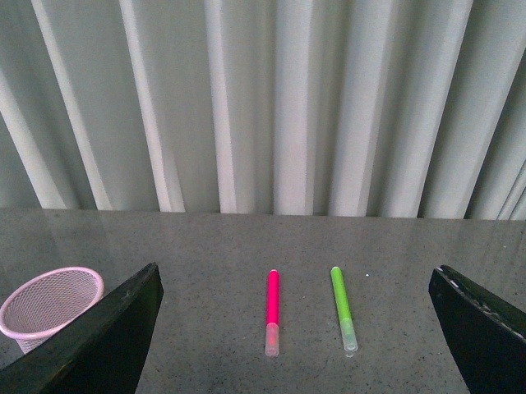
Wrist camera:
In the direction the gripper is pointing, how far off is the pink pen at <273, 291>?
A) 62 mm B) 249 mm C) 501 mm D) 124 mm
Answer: B) 249 mm
